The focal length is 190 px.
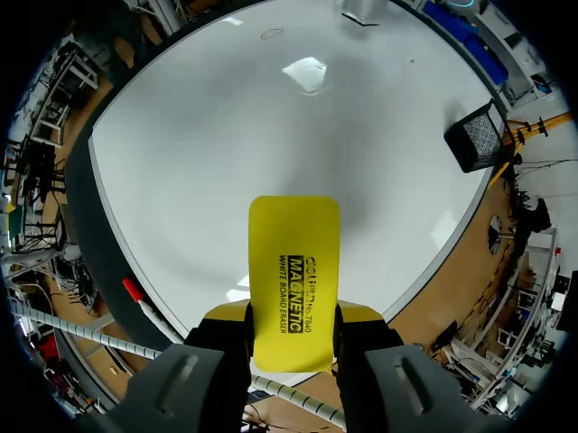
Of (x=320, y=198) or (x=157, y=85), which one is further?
(x=157, y=85)

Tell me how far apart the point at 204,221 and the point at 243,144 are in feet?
0.309

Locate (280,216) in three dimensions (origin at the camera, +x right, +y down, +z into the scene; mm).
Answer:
(-6, -2, 92)

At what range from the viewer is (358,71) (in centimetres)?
19.7

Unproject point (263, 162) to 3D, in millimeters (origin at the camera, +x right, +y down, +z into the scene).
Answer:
(-32, -62, 194)

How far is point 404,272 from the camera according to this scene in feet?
0.652

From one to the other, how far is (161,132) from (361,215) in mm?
277

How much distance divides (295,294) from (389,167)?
185mm

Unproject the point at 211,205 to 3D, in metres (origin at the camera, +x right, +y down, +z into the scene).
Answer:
(-0.088, -0.017, 0.192)

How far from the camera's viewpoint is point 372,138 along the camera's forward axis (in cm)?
19.7

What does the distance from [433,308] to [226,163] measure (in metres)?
0.345

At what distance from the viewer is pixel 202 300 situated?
19.0cm

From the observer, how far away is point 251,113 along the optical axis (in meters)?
0.194

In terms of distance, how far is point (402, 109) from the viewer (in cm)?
19.9

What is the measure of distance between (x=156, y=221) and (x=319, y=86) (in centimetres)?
26.4

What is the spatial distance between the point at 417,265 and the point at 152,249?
33.5 centimetres

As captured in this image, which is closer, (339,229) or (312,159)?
(339,229)

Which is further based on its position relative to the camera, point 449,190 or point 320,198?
point 449,190

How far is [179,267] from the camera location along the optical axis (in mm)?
190

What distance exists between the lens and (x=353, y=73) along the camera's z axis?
0.647 ft

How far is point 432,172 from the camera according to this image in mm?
200
